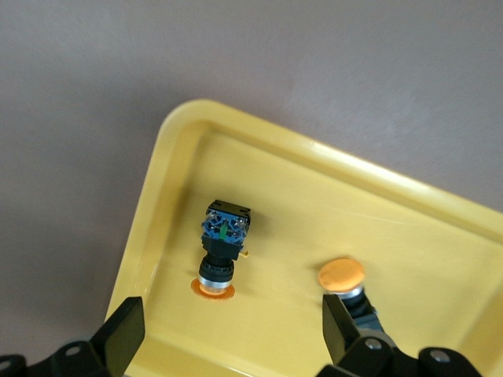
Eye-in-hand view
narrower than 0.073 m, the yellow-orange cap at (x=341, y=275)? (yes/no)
yes
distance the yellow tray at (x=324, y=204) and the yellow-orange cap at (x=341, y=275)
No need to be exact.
about 0.06 m
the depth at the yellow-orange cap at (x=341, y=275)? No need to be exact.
about 0.24 m
